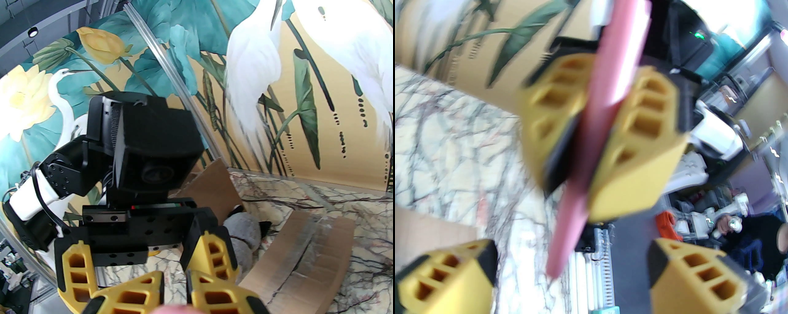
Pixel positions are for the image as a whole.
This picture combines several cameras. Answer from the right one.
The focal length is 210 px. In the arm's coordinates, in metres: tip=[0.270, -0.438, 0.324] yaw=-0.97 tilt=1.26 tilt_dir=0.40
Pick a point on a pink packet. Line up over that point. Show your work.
Pink packet: at (609, 61)
Spot straight below the gripper: (562, 244)
Error right in the image ≈ -0.025 m, after correcting for the viewing angle (in raw pixels, the point is right of the landing spot)
Error up in the image ≈ 0.036 m
Image right, in the arm's axes = (cos(yaw), sin(yaw)) = (cos(-0.97), sin(-0.97)) = (0.565, -0.825)
Image up, in the arm's axes = (-sin(yaw), cos(yaw)) = (0.825, 0.565)
Move = error right × image right + error up × image up = -0.025 × (0.565, -0.825) + 0.036 × (0.825, 0.565) = (0.016, 0.041) m
Goal = tip + move = (0.270, -0.438) + (0.016, 0.041) = (0.286, -0.397) m
Distance to move = √(0.016² + 0.041²) = 0.044 m
Lined up before the move (within 0.02 m)? 0.044 ≥ 0.02, so no
